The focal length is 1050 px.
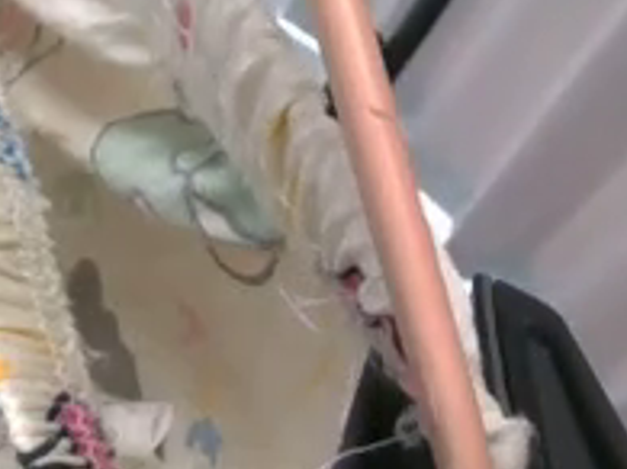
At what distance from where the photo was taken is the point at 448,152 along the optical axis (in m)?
1.688

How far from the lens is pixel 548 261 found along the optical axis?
157.5cm

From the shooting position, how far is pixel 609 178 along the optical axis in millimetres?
1432

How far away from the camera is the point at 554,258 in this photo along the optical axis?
1.567 meters

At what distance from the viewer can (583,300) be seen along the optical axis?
1539 millimetres
